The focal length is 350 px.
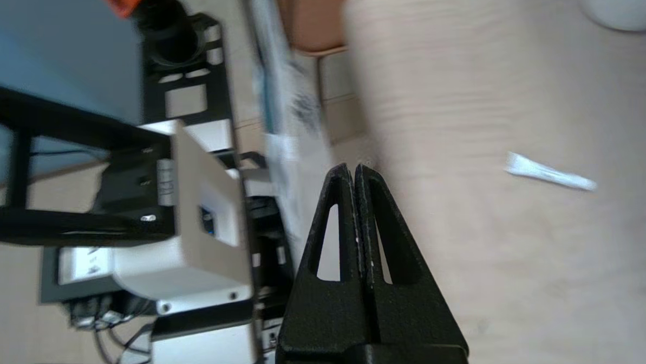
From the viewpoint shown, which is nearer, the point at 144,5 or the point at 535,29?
the point at 535,29

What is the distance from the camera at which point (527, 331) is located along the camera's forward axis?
296 millimetres

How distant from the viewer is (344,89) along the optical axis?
4.358 ft

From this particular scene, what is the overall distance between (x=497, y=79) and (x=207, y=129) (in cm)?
43.7

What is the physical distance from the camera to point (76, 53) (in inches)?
34.89

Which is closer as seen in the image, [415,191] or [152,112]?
[415,191]

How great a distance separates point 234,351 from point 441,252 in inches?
12.70

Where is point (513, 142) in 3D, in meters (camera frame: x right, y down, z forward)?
(0.194, -0.040, 0.356)

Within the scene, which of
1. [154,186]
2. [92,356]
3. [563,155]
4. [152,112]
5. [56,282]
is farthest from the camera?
[92,356]

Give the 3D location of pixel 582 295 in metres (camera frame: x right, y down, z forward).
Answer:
(0.226, 0.099, 0.301)

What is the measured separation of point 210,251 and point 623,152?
1.404ft

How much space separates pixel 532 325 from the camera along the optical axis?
0.976 ft

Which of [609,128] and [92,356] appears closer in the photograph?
[609,128]

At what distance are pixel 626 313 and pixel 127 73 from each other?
1156 millimetres

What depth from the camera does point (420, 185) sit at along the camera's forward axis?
1.150 feet

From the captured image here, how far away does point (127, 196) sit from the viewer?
28.1cm

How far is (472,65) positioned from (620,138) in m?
0.162

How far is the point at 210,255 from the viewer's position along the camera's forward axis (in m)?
0.366

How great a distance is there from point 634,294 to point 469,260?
13.7 centimetres

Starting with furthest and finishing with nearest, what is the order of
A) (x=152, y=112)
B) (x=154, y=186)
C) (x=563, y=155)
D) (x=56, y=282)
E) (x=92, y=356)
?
1. (x=92, y=356)
2. (x=152, y=112)
3. (x=56, y=282)
4. (x=563, y=155)
5. (x=154, y=186)

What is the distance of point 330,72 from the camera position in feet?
4.444

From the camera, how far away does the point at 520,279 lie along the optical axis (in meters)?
0.311

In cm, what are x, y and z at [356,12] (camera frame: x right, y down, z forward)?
(4.1, -21.1, 43.7)
